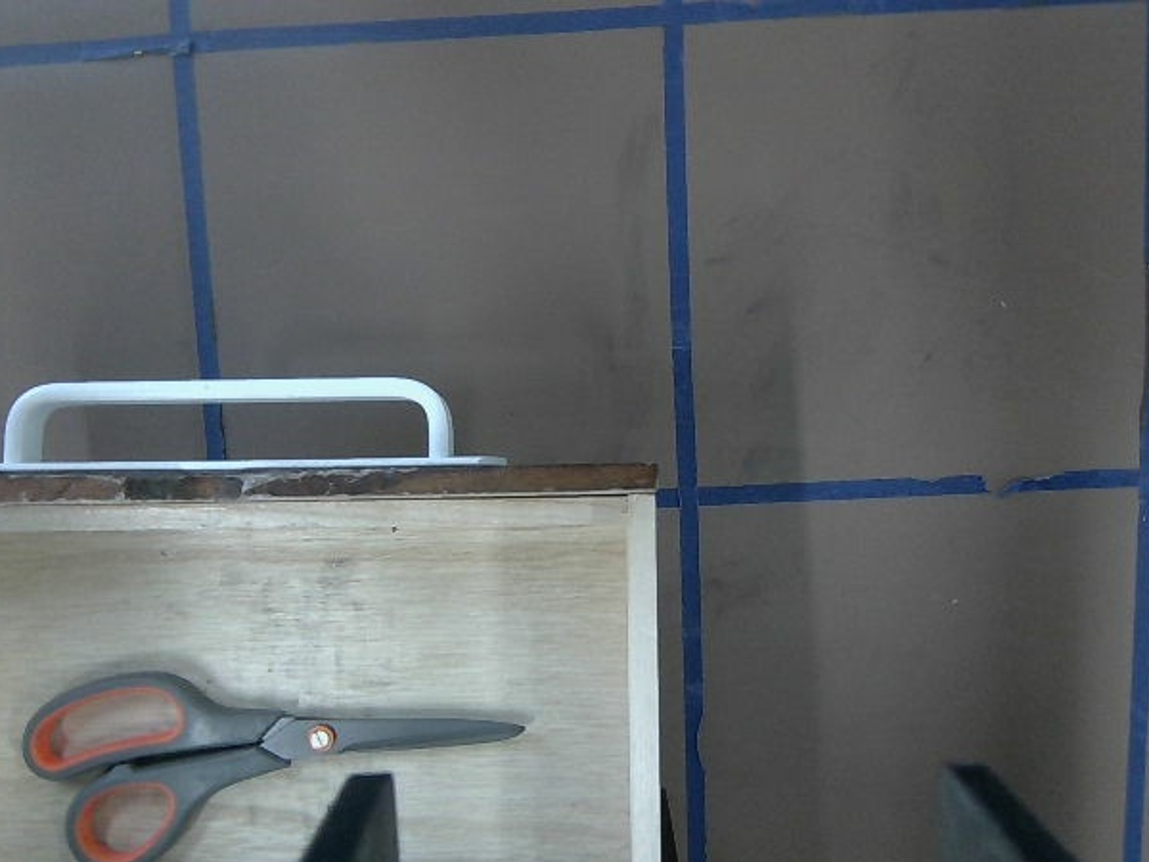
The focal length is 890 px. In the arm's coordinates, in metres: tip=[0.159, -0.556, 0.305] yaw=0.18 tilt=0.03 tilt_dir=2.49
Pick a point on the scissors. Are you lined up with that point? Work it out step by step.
Scissors: at (171, 746)
Spot straight below the gripper: (638, 585)
Error right in the picture ≈ -0.188 m
Error up in the picture ≈ -0.066 m
Picture right, in the arm's axes = (cos(yaw), sin(yaw)) = (cos(0.18), sin(0.18)) = (0.984, 0.179)
Picture up, in the arm's axes = (-sin(yaw), cos(yaw)) = (-0.179, 0.984)
Move = error right × picture right + error up × picture up = -0.188 × (0.984, 0.179) + (-0.066) × (-0.179, 0.984) = (-0.173, -0.099) m
Goal = tip + move = (0.159, -0.556) + (-0.173, -0.099) = (-0.014, -0.655) m
Distance to move = √((-0.173)² + (-0.099)²) = 0.199 m
Lined up (within 0.02 m)? 0.199 ≥ 0.02, so no
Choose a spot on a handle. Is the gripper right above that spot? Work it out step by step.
Handle: at (127, 717)
Spot straight below the gripper: (638, 585)
Error right in the picture ≈ -0.207 m
Error up in the picture ≈ -0.056 m
Picture right, in the arm's axes = (cos(yaw), sin(yaw)) = (cos(0.18), sin(0.18)) = (0.984, 0.179)
Picture up, in the arm's axes = (-sin(yaw), cos(yaw)) = (-0.179, 0.984)
Move = error right × picture right + error up × picture up = -0.207 × (0.984, 0.179) + (-0.056) × (-0.179, 0.984) = (-0.194, -0.092) m
Goal = tip + move = (0.159, -0.556) + (-0.194, -0.092) = (-0.035, -0.648) m
Distance to move = √((-0.194)² + (-0.092)²) = 0.215 m
Lined up (within 0.02 m)? 0.215 ≥ 0.02, so no
